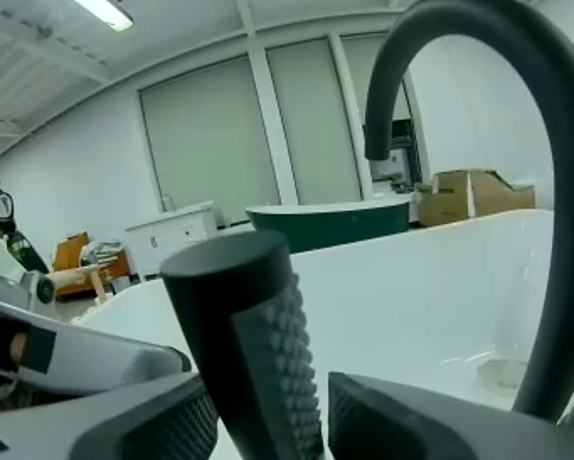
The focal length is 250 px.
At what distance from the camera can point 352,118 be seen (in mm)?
3003

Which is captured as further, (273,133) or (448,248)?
(273,133)

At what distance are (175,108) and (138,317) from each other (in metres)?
3.192

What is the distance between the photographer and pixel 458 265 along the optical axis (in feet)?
2.427

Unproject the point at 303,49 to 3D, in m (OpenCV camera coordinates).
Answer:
(0.246, -2.323, 2.912)

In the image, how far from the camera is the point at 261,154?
3161 mm

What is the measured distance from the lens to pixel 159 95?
9.912 feet

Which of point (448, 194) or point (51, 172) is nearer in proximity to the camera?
point (448, 194)

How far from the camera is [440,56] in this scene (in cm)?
271.7

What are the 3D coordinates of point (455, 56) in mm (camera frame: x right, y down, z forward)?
(2247, -2299, 2699)

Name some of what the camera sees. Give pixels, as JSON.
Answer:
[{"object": "handle", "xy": [256, 371]}]

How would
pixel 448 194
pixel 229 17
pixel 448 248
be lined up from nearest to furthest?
pixel 448 248, pixel 448 194, pixel 229 17

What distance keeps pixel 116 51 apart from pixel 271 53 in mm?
1943

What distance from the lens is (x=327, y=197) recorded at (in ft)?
10.707

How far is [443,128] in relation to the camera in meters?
2.873

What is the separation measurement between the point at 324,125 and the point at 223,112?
1304 mm

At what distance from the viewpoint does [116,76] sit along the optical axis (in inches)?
103.55

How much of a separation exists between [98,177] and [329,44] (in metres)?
3.651
